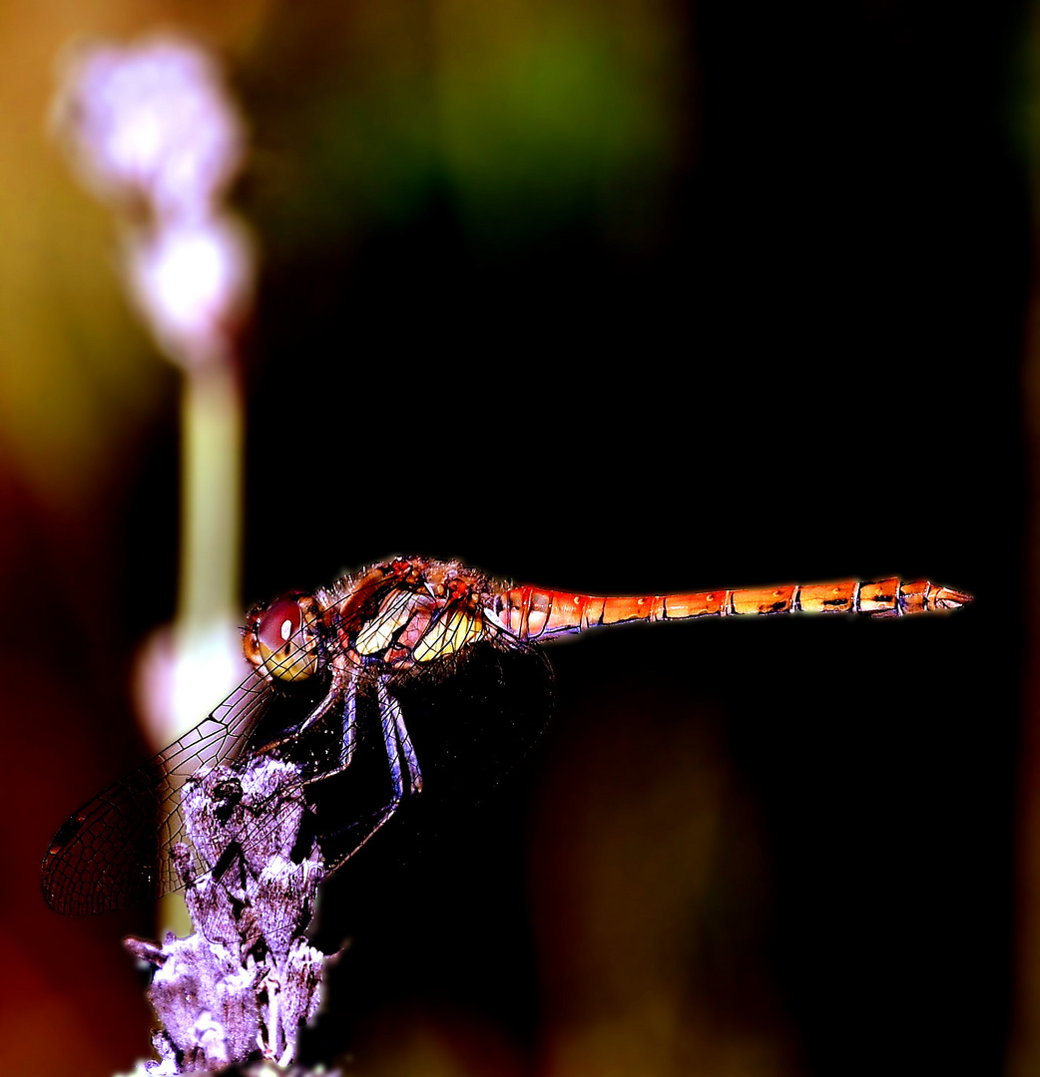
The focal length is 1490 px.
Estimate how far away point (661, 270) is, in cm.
11.5
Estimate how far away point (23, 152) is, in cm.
11.4
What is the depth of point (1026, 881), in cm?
10.3
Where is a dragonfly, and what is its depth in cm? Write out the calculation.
Pixel: (372, 686)
Edges: (49, 848), (967, 595)
Span in pixels = sqrt((967 - 49)^2 + (848 - 595)^2) = 952 px
True span ≈ 5.0 cm
Distance from the camera = focal length * true span / span in pixels = 1490 * 5.0 / 952 = 7.8 cm
